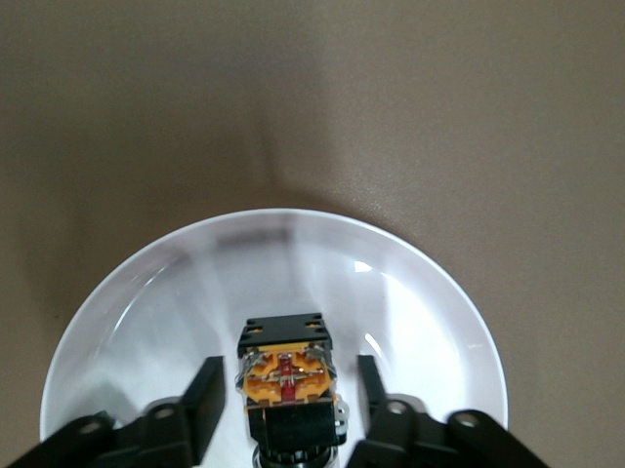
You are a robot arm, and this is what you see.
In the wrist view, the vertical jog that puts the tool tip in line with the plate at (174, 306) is 3.1 cm up.
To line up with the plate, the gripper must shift left.
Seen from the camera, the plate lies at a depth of 15.5 cm.
